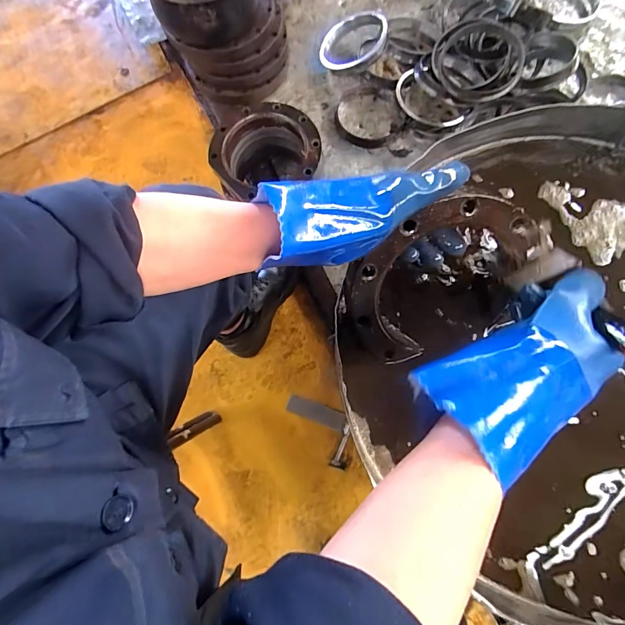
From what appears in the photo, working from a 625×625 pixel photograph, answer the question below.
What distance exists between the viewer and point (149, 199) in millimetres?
337

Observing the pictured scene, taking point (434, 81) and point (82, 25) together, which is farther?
point (82, 25)

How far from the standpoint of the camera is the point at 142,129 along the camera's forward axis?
0.979 meters

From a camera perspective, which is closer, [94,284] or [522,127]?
[94,284]

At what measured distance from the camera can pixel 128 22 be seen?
100.9cm

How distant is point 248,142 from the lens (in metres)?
0.793

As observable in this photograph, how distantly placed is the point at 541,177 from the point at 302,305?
50.6 cm

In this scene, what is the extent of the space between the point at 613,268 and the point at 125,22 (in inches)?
50.98

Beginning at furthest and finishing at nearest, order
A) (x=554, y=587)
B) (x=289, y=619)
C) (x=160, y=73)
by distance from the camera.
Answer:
(x=160, y=73), (x=554, y=587), (x=289, y=619)

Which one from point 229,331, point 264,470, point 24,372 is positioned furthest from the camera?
point 264,470

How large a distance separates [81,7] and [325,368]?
126.1 cm

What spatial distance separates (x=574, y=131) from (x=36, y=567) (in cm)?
68.0

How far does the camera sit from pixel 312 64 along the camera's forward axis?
936mm

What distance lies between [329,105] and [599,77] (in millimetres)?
630

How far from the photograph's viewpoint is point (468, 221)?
15.04 inches

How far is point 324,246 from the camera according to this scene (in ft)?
1.070

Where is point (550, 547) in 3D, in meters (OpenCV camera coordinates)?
(0.254, 0.247, 0.427)

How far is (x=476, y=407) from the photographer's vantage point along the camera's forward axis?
277 mm

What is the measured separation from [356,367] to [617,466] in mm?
303

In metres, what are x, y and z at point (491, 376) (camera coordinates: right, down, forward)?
(0.136, 0.047, 0.293)

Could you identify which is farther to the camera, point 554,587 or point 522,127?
point 522,127

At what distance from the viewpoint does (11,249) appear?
0.807 ft

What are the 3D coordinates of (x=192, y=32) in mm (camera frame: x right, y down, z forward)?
(-246, -576, 743)
